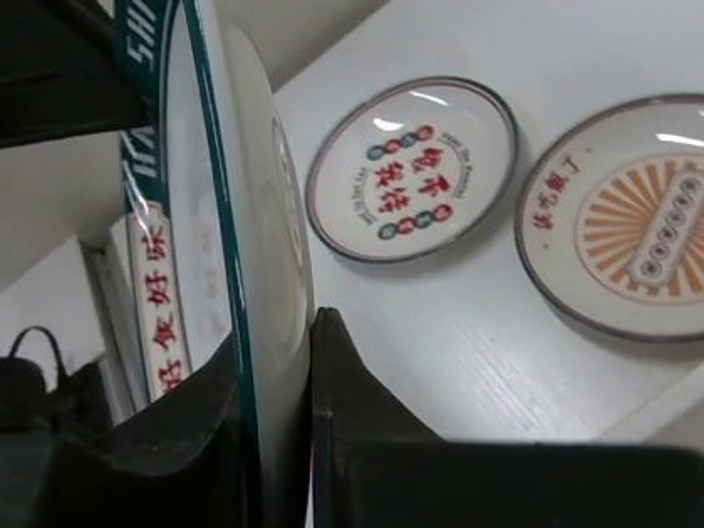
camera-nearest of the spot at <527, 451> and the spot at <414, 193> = spot at <527, 451>
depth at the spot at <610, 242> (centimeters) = 47.9
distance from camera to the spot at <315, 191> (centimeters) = 61.7
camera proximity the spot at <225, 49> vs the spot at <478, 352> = spot at <225, 49>
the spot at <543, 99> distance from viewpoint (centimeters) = 57.1
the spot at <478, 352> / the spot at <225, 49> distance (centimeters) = 41.5
